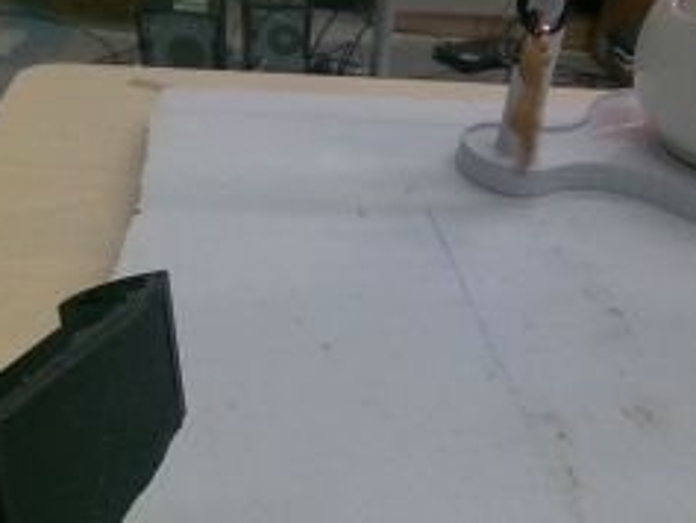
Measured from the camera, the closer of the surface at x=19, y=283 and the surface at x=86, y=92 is the surface at x=19, y=283.
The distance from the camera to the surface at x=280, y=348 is 0.23 meters.
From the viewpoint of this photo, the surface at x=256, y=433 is 0.20 meters away.
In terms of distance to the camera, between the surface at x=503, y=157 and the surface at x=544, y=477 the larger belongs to the surface at x=503, y=157.
